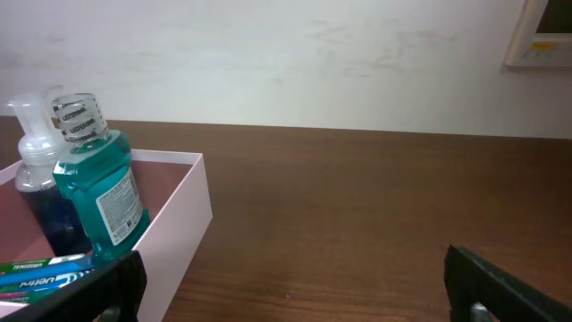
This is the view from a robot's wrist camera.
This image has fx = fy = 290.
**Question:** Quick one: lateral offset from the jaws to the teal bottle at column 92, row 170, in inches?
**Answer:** About 6.3 inches left.

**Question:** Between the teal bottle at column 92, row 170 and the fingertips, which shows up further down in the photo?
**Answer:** The fingertips are further down in the photo.

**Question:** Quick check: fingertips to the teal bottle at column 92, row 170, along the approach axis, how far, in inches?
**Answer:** Roughly 5.6 inches.

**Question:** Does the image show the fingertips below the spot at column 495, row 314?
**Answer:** No.

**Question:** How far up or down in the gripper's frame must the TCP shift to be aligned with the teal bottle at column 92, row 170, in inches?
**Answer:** It's 1.4 inches down.

